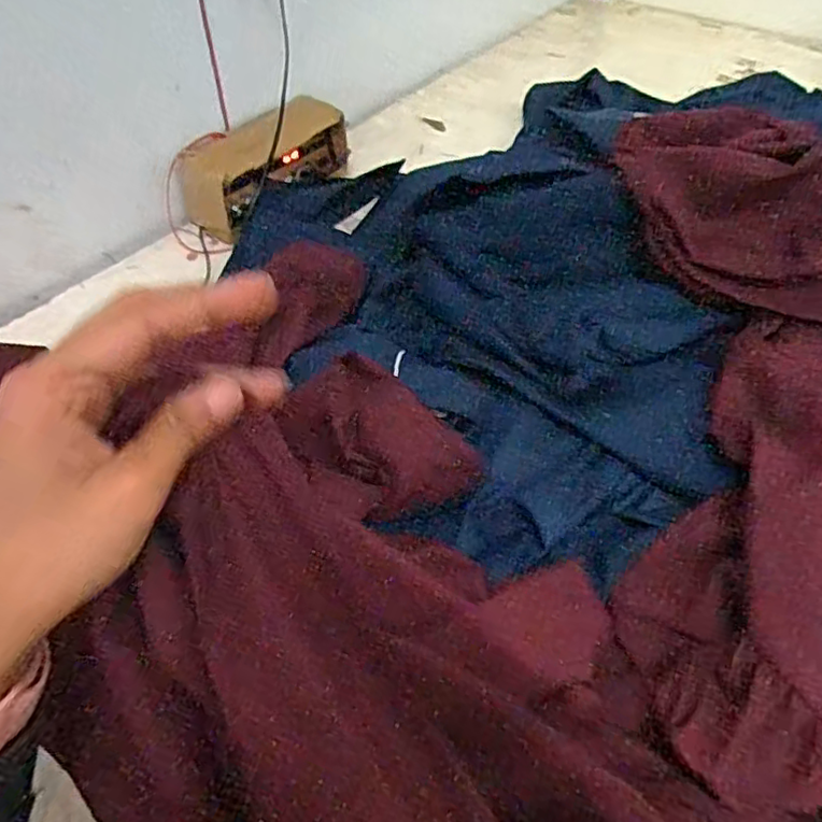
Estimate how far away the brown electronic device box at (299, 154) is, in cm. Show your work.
Endpoints: (184, 214), (342, 112)
Real span ≈ 19.9 cm
Apparent span = √((342 - 184)² + (214 - 112)²) = 188 px
Focal length ≈ 670 px
Depth = focal length · real span / apparent span = 670 · 19.9 / 188 = 70.9 cm
